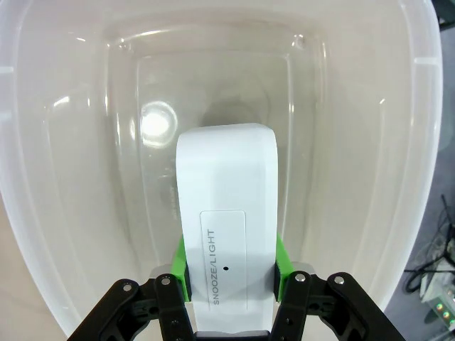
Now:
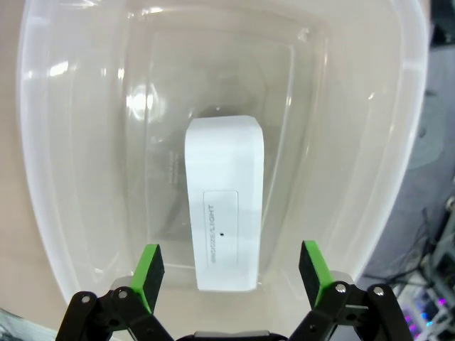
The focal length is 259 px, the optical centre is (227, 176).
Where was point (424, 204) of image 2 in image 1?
[441, 190]
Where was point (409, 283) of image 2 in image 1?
[437, 270]
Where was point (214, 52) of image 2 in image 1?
[203, 72]
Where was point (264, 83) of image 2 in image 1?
[263, 98]
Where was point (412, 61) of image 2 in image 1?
[425, 56]
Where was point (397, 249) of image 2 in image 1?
[420, 239]
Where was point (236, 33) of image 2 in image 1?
[224, 47]
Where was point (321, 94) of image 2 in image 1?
[326, 100]
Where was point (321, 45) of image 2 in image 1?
[319, 47]
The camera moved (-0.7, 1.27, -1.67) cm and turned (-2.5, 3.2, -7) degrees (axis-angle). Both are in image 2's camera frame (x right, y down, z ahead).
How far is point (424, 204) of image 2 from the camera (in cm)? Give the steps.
In image 1: (441, 190)
Lens distortion: too large to triangulate
Estimated depth: about 144.2 cm
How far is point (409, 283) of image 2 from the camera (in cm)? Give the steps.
In image 1: (437, 270)
Lens distortion: too large to triangulate
Estimated depth: about 174.6 cm
